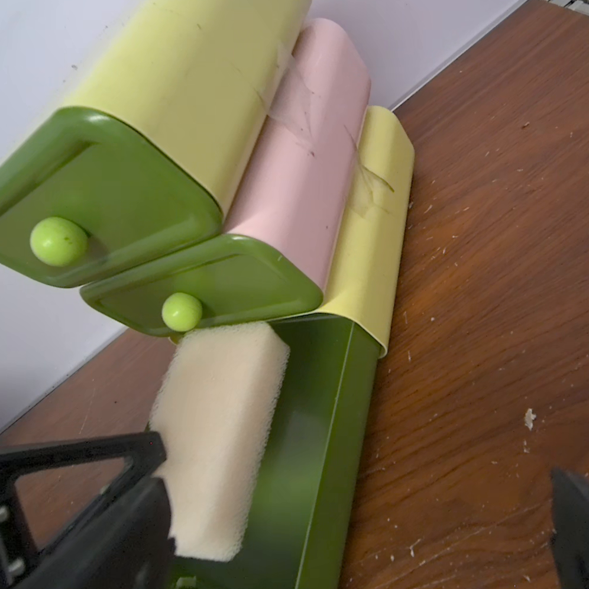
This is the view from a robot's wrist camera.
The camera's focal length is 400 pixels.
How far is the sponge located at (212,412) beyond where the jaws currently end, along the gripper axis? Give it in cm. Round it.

12 centimeters.

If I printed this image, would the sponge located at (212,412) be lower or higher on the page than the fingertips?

Higher.

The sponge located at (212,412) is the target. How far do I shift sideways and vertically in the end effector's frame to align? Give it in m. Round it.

Left by 0.08 meters, then down by 0.09 meters.

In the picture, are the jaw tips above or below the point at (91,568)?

Above.

